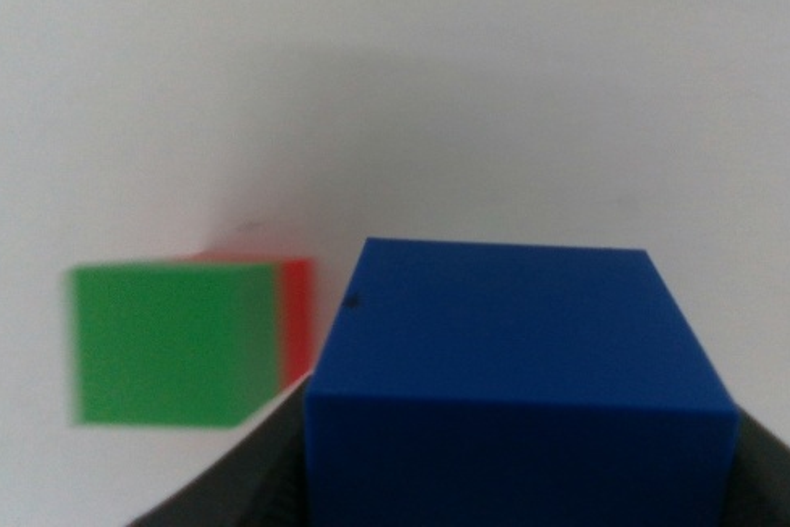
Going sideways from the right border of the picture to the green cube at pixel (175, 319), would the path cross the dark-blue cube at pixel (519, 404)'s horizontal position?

yes

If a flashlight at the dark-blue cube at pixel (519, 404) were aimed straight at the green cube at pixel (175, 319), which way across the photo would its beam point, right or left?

left

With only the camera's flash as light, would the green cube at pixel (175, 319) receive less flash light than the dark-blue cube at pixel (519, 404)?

yes

